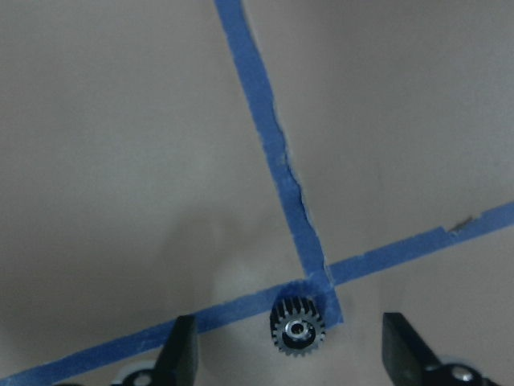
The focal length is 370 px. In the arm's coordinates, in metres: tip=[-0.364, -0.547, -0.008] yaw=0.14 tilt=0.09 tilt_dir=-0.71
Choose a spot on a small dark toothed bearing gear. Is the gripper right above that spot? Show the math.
Small dark toothed bearing gear: at (297, 323)
Spot straight below the gripper: (288, 328)
Error right in the picture ≈ 0.003 m
Error up in the picture ≈ 0.007 m
Picture right, in the arm's axes = (cos(yaw), sin(yaw)) = (cos(0.14), sin(0.14)) = (0.990, 0.140)
Picture up, in the arm's axes = (-sin(yaw), cos(yaw)) = (-0.140, 0.990)
Move = error right · picture right + error up · picture up = 0.003 · (0.990, 0.140) + 0.007 · (-0.140, 0.990) = (0.002, 0.007) m
New position = tip + move = (-0.364, -0.547) + (0.002, 0.007) = (-0.362, -0.540) m
Distance to move = √(0.002² + 0.007²) = 0.007 m
Lined up (within 0.02 m)? 0.007 < 0.02, so yes
